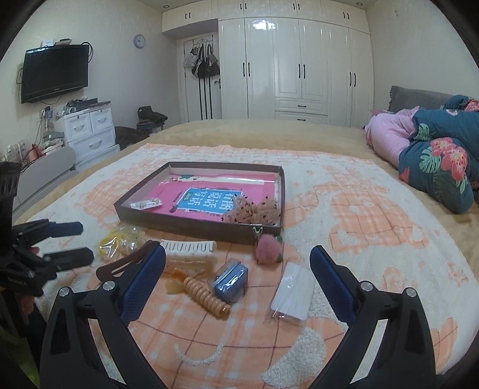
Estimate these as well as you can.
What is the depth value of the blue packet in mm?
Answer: 176
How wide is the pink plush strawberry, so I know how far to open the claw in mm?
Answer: 35
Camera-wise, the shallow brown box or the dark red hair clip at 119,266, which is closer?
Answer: dark red hair clip
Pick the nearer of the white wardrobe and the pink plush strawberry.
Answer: pink plush strawberry
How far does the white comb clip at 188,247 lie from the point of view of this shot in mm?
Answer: 211
